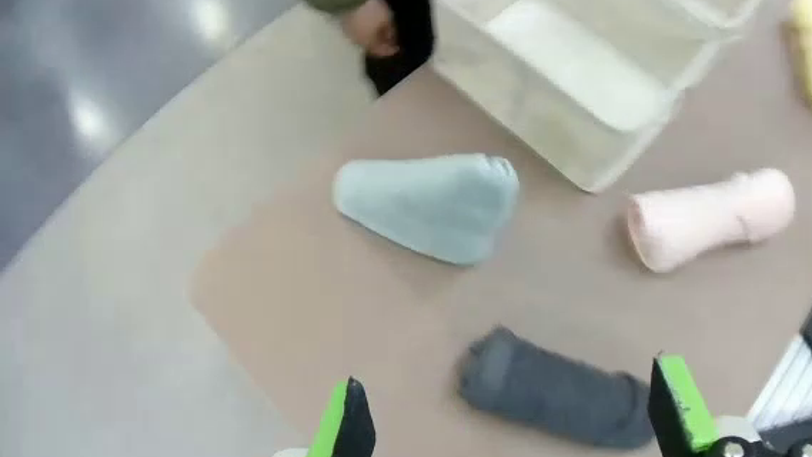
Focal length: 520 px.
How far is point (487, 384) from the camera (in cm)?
46.6
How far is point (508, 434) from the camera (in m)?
0.52
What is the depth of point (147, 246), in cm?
146.3
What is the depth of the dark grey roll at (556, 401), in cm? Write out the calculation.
True span ~ 7.2 cm
Edge pixels: (546, 430), (571, 359)
Span in pixels = sqrt((571 - 546)**2 + (430 - 359)**2) = 75 px
Distance = focal length * true span / span in pixels = 520 * 7.2 / 75 = 49.9 cm
